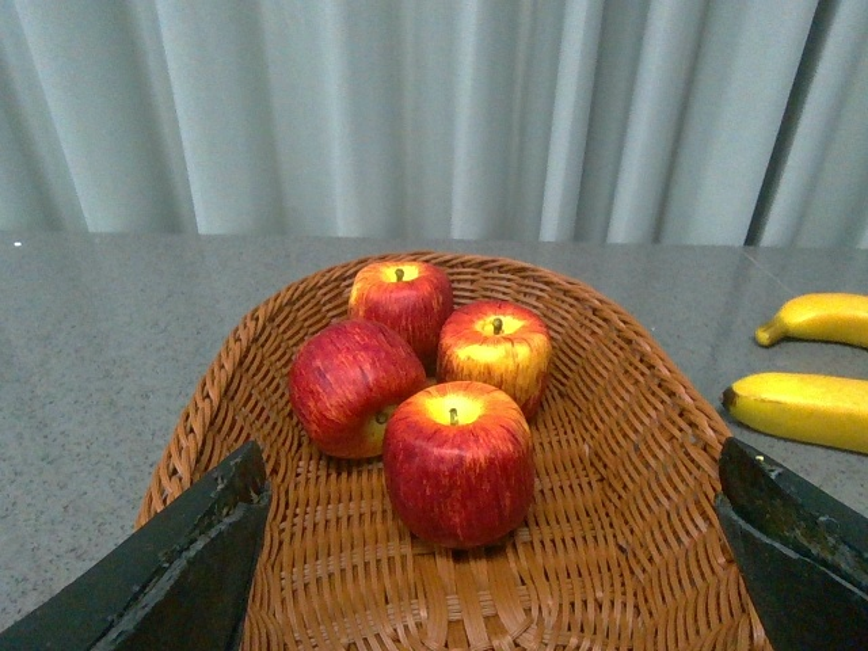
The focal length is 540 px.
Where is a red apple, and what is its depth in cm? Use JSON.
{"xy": [495, 342], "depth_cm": 28.7}
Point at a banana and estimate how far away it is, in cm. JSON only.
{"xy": [806, 407], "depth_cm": 32.1}
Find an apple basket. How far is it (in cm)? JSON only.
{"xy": [619, 562], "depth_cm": 24.1}
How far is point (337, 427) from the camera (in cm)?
26.8
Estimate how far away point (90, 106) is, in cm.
57.0
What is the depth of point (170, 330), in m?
0.44
